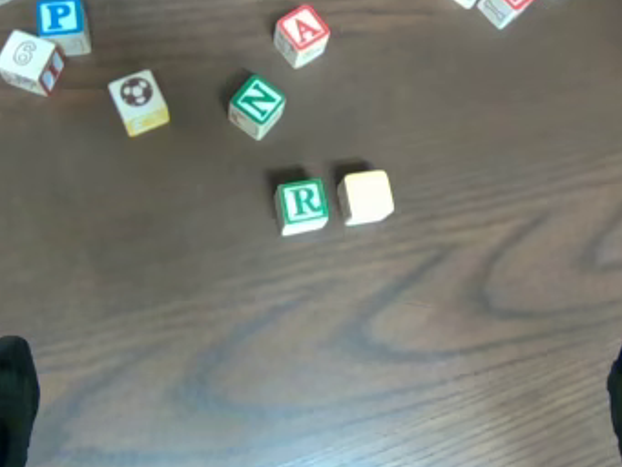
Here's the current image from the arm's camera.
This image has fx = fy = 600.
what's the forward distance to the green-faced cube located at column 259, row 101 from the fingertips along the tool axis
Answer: 320 millimeters.
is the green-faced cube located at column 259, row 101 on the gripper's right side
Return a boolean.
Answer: False
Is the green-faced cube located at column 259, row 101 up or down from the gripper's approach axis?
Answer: Down.
